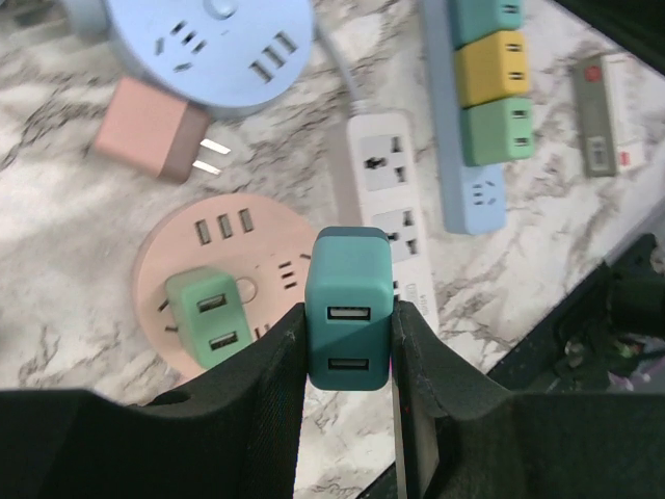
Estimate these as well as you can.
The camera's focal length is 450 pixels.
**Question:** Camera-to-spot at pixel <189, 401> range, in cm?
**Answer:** 7.2 centimeters

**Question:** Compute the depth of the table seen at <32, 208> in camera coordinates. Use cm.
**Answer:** 23.6 centimeters

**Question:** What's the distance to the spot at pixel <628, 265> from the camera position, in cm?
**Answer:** 46.8 centimeters

